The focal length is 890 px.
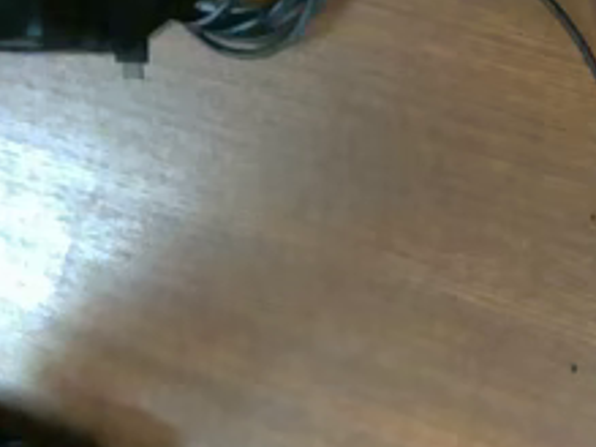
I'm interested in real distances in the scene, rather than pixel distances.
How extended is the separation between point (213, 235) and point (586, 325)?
0.538 ft

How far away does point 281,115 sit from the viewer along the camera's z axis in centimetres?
36.5

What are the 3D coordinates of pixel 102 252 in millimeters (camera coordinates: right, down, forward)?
(-87, 12, 427)

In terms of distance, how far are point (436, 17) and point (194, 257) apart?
156mm

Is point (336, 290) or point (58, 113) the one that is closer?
point (336, 290)

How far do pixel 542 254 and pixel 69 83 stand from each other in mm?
219

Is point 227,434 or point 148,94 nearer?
point 148,94

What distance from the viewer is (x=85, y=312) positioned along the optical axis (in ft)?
1.454

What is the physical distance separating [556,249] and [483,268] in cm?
3.1

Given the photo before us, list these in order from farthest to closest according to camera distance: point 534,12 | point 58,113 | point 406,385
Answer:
point 58,113 > point 406,385 > point 534,12

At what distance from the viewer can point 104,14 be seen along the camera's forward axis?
234 millimetres

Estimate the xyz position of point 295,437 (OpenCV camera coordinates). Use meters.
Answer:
(0.001, 0.096, 0.411)

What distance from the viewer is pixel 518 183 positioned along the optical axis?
1.076ft

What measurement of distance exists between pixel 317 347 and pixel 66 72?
163 millimetres

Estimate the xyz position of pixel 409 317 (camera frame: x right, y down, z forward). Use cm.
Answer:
(4.7, 3.9, 36.6)

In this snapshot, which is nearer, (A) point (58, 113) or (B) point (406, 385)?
(B) point (406, 385)

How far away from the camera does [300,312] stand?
38.9 centimetres

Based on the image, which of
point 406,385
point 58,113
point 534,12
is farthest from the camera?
point 58,113

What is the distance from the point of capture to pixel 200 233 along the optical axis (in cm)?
40.0

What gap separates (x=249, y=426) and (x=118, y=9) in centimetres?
23.7

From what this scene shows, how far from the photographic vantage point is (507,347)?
1.149ft

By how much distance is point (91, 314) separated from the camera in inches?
17.38

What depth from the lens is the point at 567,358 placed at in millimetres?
340
